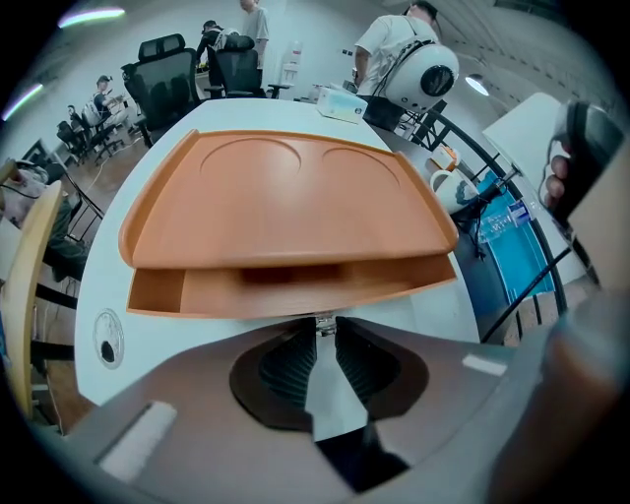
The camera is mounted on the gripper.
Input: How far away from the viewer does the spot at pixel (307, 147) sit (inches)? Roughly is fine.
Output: 5
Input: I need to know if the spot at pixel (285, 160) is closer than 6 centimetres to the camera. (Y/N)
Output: N.
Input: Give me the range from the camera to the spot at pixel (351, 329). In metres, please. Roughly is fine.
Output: 0.08
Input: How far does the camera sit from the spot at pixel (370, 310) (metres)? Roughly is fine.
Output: 0.16
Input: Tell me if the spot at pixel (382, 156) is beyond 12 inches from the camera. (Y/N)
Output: N.
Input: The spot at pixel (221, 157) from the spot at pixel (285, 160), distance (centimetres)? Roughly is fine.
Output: 6
